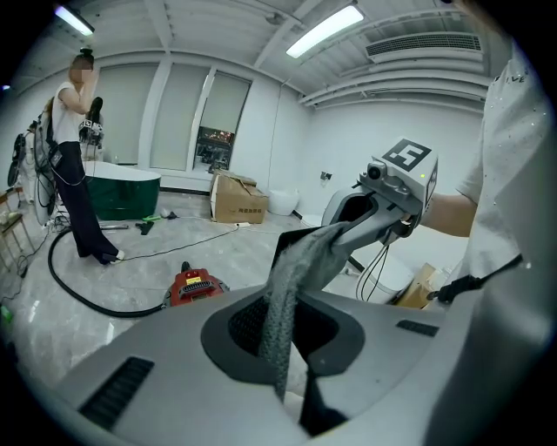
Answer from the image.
Between pixel [225, 139] and pixel [238, 216], which is at greater depth? Reply in plain English.
Pixel [225, 139] is farther.
Tell me the distance from the viewpoint to pixel [213, 147]. Roughly is fine. Reply in plain English.
It's roughly 2.4m from the lens.
Tell me how much more distant pixel [300, 145] is than pixel [265, 109]. Roughly is fine. Reply in plain English.
Pixel [300, 145] sits 0.6m further back.
Find the distance between pixel [306, 138] and the camera. Roughly is fine. Reply in plain English.
2.8m or so.
